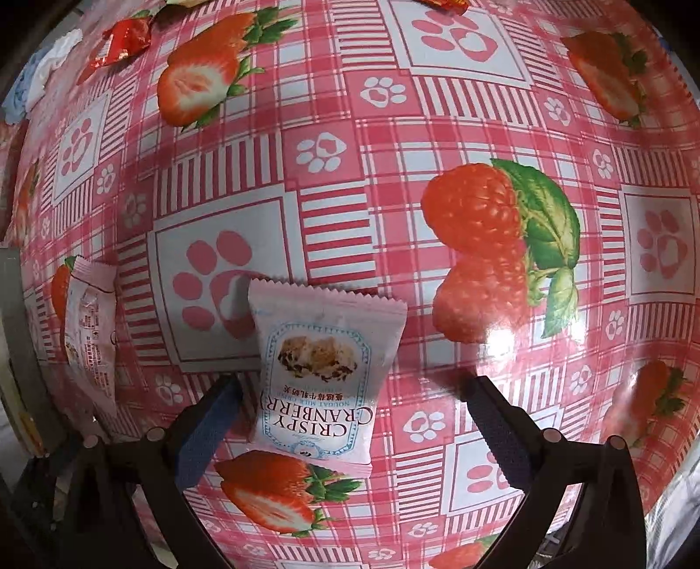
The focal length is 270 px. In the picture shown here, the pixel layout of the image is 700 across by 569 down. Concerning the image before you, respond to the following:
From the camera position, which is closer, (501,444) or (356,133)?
(501,444)

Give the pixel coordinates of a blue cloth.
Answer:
(31,74)

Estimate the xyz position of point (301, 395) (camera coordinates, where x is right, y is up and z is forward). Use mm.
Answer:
(-22, -42, 110)

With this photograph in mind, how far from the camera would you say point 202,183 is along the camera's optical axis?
0.104 meters

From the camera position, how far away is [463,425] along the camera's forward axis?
0.127 metres

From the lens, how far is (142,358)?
11.9cm

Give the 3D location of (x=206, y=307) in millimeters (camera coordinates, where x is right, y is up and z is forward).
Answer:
(-69, -4, 114)

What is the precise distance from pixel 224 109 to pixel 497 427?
18.2 centimetres

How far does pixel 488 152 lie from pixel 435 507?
218mm

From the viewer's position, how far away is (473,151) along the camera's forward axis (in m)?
0.103

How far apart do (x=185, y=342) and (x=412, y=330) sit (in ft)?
0.364

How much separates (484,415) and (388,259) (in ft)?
0.252

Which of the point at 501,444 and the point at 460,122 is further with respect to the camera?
the point at 460,122

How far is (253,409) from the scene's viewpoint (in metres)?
0.123

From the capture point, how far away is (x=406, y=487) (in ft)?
0.443

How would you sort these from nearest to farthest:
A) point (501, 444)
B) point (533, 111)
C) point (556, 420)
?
1. point (501, 444)
2. point (533, 111)
3. point (556, 420)

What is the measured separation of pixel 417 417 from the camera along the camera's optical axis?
125 millimetres

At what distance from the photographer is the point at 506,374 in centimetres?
12.2
